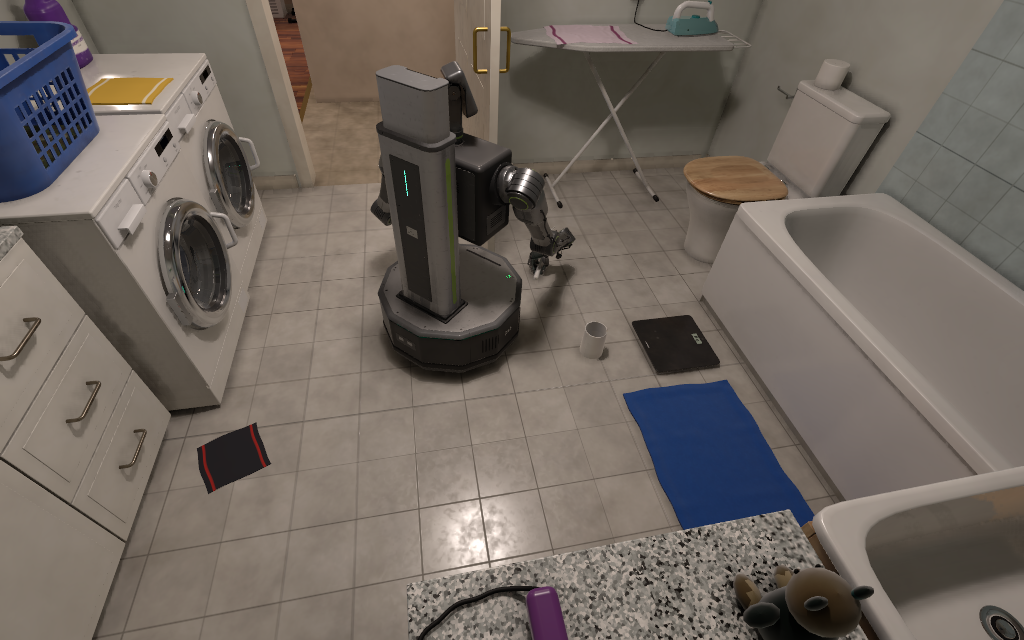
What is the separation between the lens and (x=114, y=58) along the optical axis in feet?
6.250

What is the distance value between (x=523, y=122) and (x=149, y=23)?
1880 mm

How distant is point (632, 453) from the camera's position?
172.1 cm

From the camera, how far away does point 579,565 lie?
64.2cm

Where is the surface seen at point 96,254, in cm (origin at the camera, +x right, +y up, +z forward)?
(-110.2, 17.4, 125.1)

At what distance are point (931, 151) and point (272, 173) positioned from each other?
3.204 metres

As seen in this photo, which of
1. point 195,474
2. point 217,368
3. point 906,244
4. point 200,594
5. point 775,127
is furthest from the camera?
point 775,127

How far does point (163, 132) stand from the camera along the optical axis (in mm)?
1552

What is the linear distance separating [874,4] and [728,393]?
5.837ft

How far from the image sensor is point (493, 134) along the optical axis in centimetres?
189.1

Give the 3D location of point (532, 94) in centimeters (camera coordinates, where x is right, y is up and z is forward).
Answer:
(11.9, 131.4, 274.8)

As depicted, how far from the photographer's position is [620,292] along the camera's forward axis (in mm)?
2338

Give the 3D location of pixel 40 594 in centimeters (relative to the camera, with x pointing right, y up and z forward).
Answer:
(-106.4, -61.9, 106.4)

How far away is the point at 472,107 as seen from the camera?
1.438 metres

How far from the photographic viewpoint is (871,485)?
4.815 feet

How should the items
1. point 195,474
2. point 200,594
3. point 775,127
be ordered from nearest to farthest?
1. point 200,594
2. point 195,474
3. point 775,127

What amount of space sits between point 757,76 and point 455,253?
2.280 meters

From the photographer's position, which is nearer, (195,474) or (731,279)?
(195,474)

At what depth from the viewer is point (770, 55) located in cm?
261.4

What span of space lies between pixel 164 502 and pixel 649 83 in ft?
10.143

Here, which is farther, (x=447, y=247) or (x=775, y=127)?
(x=775, y=127)

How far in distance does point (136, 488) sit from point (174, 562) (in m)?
0.251

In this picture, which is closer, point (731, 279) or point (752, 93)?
point (731, 279)
